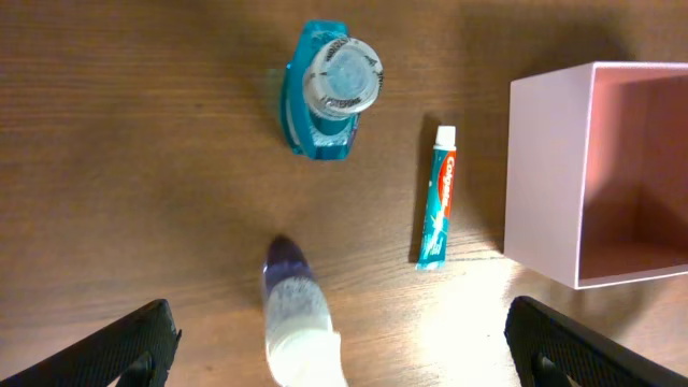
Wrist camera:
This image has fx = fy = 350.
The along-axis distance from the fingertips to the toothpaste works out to 0.231 metres.
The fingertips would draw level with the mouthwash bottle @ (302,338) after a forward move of 0.084 metres.
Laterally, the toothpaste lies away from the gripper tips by 0.091 metres to the right.
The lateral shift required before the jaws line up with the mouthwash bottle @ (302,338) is 0.026 metres to the left.
